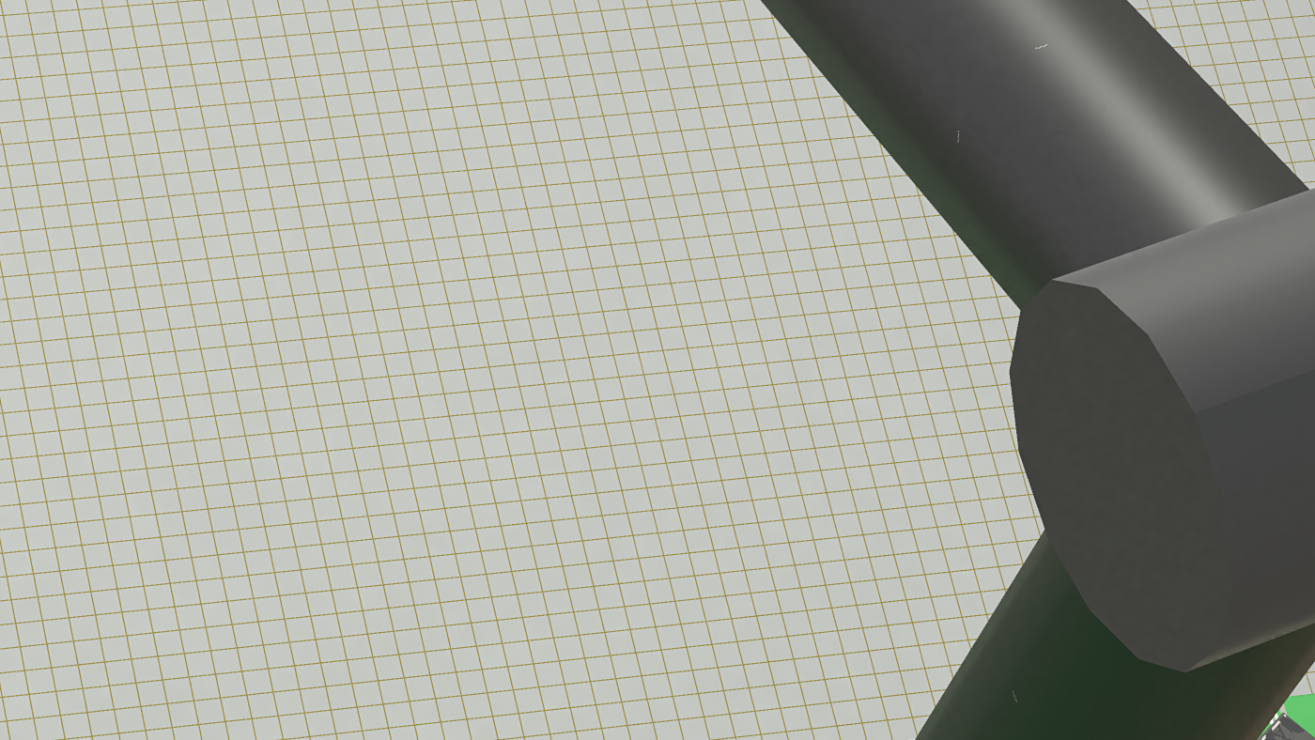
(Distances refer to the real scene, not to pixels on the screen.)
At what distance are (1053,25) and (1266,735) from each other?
2.154 ft

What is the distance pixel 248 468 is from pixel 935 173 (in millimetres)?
1716

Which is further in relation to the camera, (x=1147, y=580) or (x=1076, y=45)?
(x=1076, y=45)

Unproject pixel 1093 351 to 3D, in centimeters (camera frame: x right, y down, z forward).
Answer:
(6.3, -0.3, 87.0)

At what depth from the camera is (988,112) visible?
3.099 feet

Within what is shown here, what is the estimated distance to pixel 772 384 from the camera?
2.73m

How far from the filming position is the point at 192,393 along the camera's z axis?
8.769ft

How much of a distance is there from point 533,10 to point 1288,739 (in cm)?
128.0

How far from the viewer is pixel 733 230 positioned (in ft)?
9.10

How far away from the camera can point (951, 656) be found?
2.67 m

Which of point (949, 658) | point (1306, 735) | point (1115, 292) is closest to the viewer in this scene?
point (1115, 292)

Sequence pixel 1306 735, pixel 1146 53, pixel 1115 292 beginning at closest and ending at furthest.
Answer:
pixel 1115 292 < pixel 1146 53 < pixel 1306 735

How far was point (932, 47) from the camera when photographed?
3.167ft

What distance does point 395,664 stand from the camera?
103.16 inches

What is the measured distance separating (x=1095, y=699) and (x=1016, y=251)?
0.07 metres

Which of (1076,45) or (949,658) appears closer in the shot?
(1076,45)

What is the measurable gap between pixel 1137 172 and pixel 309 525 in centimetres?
175.5

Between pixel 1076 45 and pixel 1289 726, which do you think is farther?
pixel 1289 726

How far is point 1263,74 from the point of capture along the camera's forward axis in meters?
2.88

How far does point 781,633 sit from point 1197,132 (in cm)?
175.4

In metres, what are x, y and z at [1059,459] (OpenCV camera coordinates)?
(0.059, 0.013, 0.891)

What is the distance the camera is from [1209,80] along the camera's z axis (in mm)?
2868

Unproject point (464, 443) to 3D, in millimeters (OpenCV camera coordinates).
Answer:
(-86, 33, 2685)
